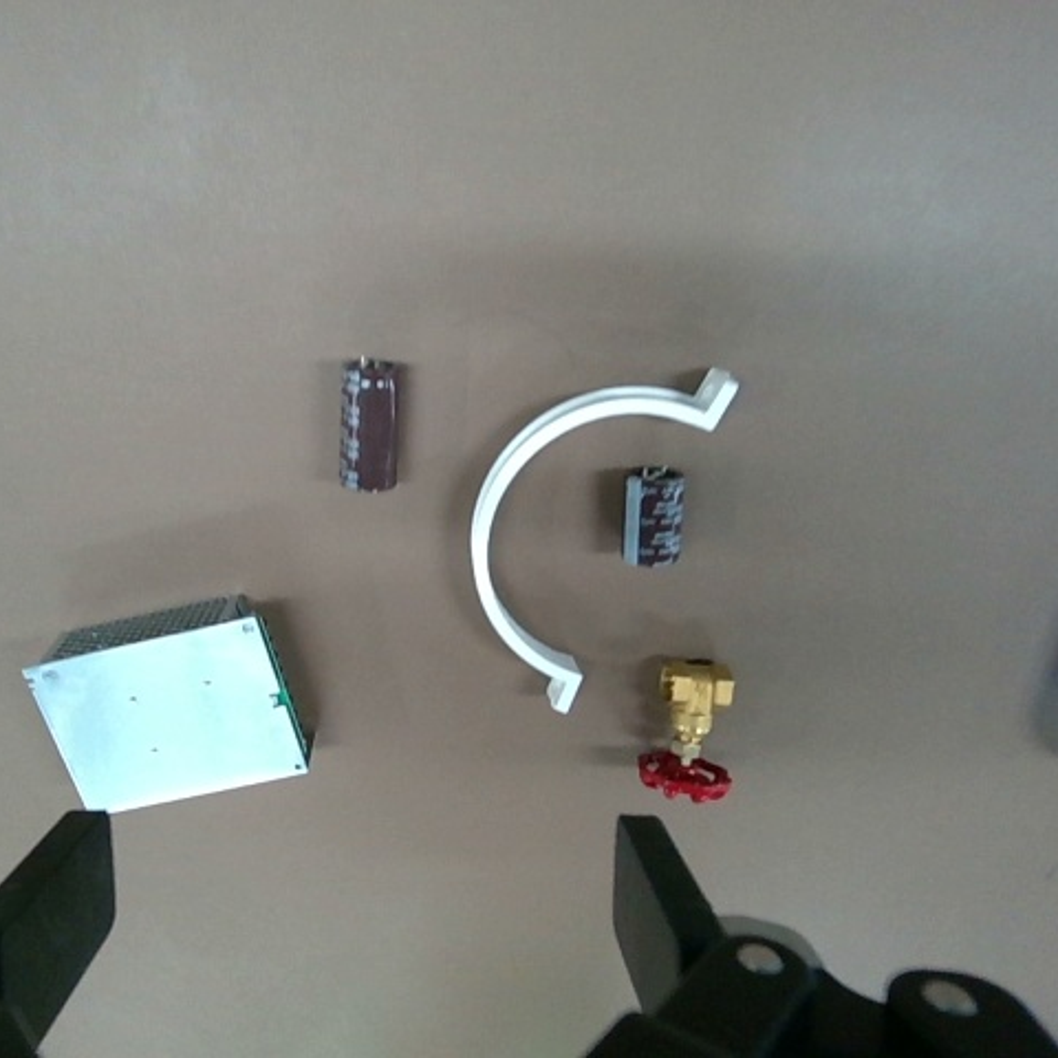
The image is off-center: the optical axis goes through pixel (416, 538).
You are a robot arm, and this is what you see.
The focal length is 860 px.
(1) Give three numbers, x, y, z, in mm: the position of the capacitor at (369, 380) relative to the camera, with axes x right, y down, z forward.
Solution: (-23, -76, 410)
(2) Give the position of the white curved plastic clip in the camera frame (x right, y down, z forward), in mm.
Solution: (140, -64, 420)
